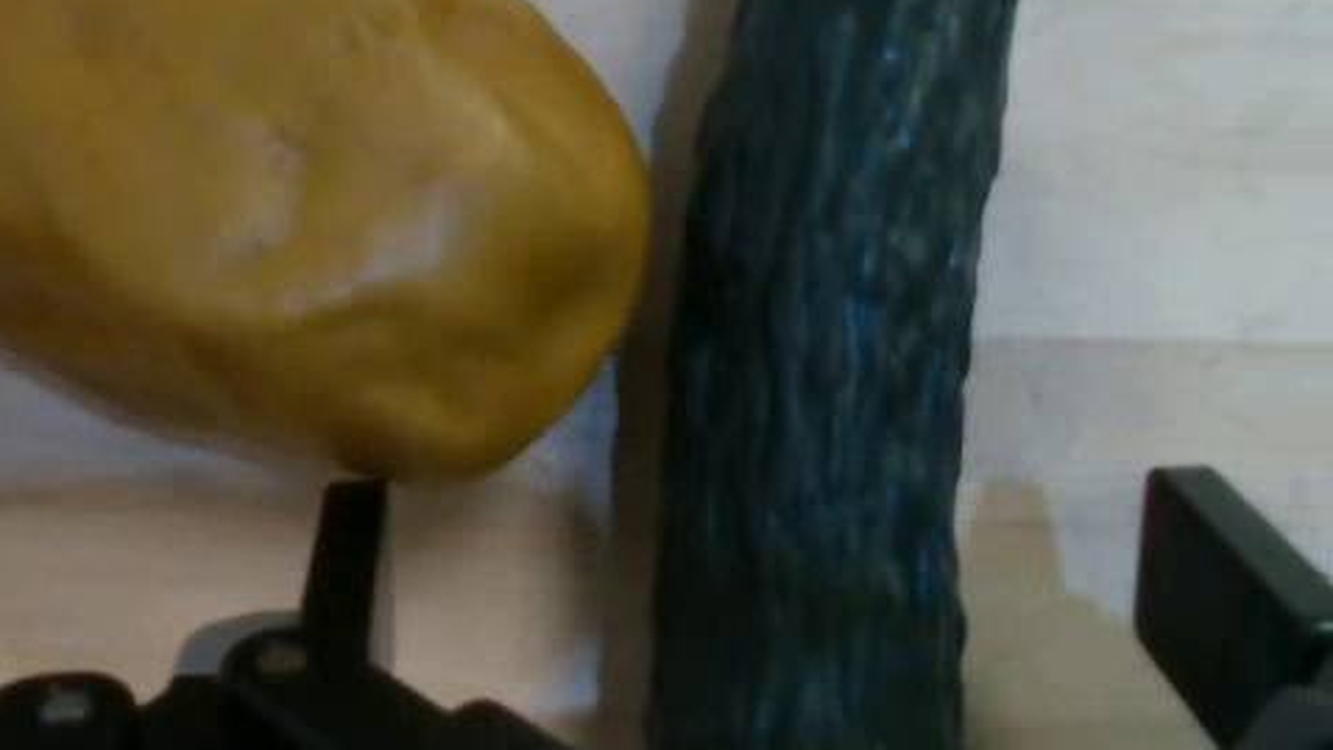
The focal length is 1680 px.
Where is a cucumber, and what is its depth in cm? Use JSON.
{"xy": [843, 266], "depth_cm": 19.1}
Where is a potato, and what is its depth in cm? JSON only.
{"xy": [246, 151], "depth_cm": 16.8}
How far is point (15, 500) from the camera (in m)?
0.215
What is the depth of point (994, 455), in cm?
22.2
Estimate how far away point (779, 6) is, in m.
0.205
